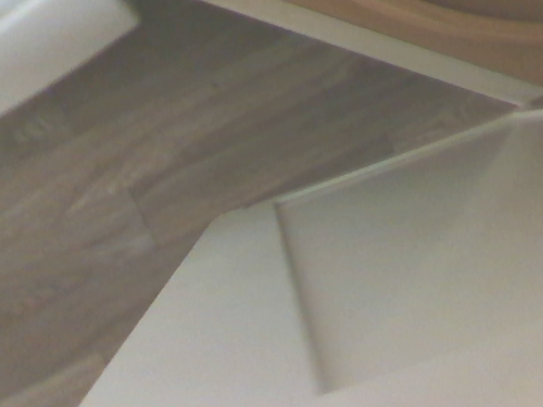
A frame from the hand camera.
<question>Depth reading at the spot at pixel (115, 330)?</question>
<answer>949 millimeters</answer>
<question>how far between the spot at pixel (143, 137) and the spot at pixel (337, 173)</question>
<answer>201 millimeters</answer>
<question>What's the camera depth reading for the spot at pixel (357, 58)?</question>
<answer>921 millimeters</answer>
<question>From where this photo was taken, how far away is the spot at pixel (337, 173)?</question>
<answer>933 millimeters</answer>
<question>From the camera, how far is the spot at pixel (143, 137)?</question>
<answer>931 millimeters</answer>
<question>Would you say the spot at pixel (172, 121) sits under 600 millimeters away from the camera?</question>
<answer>No</answer>
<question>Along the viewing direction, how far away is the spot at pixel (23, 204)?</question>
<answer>937 millimeters</answer>
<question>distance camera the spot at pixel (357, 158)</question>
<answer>932 millimeters</answer>
